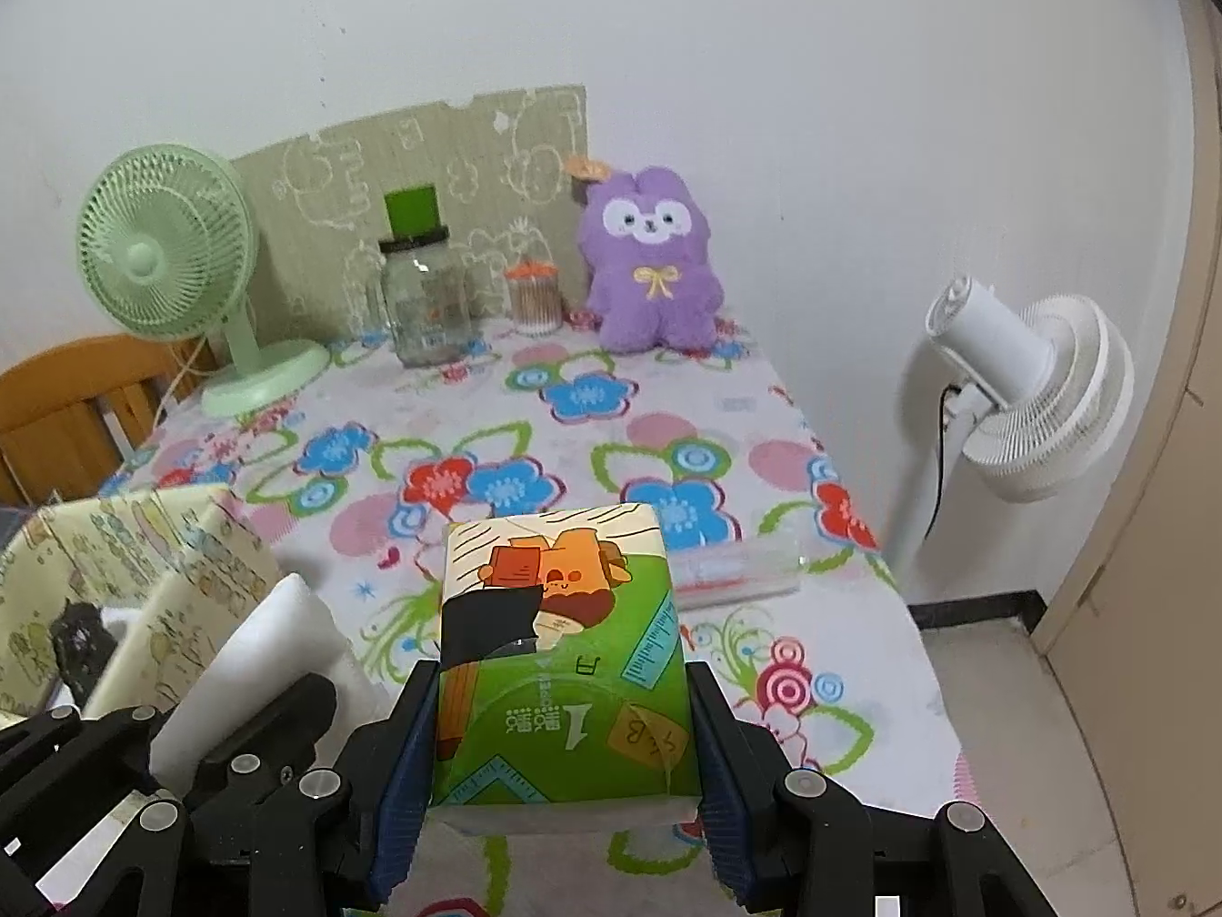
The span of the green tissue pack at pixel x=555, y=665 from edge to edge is 5 centimeters.
